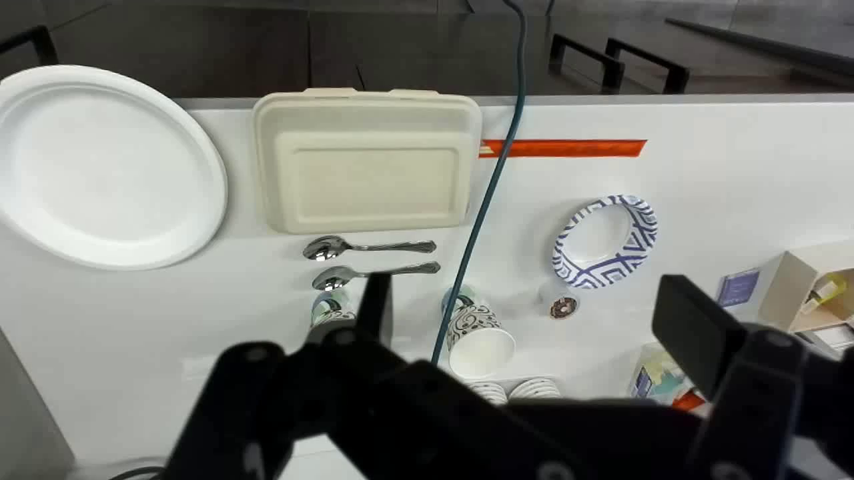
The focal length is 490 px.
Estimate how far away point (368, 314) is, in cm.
12.9
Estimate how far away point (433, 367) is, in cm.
9.8
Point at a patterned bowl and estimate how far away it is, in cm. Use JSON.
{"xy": [603, 241], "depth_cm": 68.4}
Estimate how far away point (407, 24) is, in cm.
104.9
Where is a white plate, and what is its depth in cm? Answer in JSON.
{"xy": [111, 171], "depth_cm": 49.7}
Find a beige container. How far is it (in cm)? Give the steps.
Location: (370, 163)
Endpoints: (256, 163), (477, 156)
Size in pixels = √((477 − 256)² + (163 − 156)²) = 221 px
Physical size ≈ 21.7 cm
Distance = focal length × physical size ÷ size in pixels = 490 × 21.7 ÷ 221 = 48.1 cm
